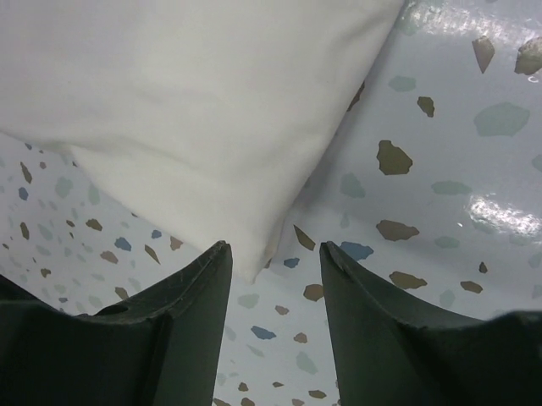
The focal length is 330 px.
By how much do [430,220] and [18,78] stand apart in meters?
0.262

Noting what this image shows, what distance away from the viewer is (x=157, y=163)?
0.652ft

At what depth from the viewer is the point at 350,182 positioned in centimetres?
17.6

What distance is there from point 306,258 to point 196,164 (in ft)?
0.283

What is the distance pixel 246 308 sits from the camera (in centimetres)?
24.1

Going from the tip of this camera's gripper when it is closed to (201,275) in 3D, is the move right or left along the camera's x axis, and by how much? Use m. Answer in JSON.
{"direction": "left", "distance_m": 0.022}

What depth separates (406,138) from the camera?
157 mm

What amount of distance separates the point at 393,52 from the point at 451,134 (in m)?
0.045

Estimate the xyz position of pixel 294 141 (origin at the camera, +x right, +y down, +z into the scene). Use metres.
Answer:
(0.008, -0.033, 0.165)

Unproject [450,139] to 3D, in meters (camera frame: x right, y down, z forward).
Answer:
(0.078, -0.031, 0.150)

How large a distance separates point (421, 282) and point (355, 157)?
0.077 m

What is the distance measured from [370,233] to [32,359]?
0.545 ft

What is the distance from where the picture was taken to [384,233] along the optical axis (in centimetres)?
17.9

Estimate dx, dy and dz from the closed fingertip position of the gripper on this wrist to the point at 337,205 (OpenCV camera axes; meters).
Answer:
(0.034, -0.020, 0.034)

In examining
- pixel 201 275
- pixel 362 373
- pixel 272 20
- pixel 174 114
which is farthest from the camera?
pixel 174 114

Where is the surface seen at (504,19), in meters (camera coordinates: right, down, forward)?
(0.088, -0.073, 0.127)

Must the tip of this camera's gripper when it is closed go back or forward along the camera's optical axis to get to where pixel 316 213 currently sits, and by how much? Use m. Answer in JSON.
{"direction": "forward", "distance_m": 0.042}

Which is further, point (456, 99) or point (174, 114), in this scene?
point (174, 114)

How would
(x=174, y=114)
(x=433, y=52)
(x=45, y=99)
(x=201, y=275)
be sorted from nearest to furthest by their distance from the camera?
1. (x=201, y=275)
2. (x=433, y=52)
3. (x=174, y=114)
4. (x=45, y=99)

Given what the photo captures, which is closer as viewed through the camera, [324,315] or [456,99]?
[456,99]

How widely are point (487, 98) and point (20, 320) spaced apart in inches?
6.53

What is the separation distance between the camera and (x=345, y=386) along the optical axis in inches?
3.89

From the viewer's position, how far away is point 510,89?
134 millimetres

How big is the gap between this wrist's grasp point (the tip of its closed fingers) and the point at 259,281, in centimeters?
8.5

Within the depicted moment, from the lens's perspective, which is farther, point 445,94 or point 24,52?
point 24,52

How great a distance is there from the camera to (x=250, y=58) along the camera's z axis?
171 millimetres

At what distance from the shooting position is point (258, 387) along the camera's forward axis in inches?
10.62
